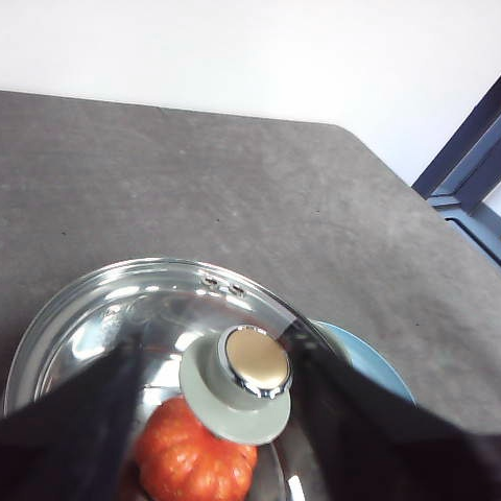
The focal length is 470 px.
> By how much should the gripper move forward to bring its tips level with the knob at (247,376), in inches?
3.7 in
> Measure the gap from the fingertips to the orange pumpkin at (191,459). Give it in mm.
194 mm
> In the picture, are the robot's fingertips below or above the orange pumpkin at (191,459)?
above
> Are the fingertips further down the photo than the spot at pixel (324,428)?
no
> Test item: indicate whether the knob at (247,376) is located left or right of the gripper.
right
